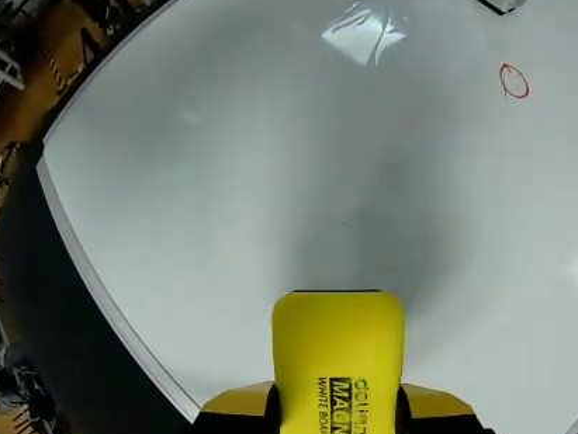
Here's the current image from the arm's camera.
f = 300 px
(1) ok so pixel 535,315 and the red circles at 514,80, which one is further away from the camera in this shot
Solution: The red circles at 514,80
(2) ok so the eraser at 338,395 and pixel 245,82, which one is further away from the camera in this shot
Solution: Pixel 245,82
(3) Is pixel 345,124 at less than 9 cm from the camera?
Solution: No
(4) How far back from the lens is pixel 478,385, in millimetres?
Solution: Approx. 141 mm
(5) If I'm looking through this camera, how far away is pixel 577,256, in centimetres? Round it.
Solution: Approx. 14 cm
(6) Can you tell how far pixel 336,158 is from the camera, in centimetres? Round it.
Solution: Approx. 18 cm
